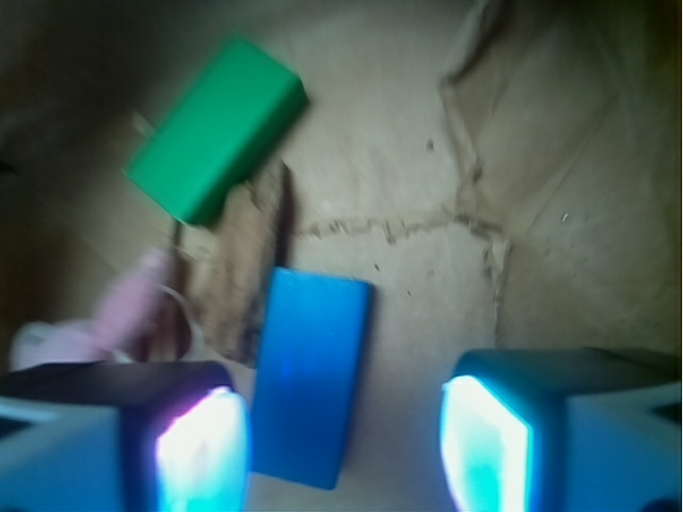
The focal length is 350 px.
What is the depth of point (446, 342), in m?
0.106
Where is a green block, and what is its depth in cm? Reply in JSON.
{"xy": [219, 128], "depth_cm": 11.3}
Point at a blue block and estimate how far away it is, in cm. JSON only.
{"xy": [310, 376], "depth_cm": 10.2}
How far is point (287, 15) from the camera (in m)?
0.124
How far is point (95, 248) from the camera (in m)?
0.139
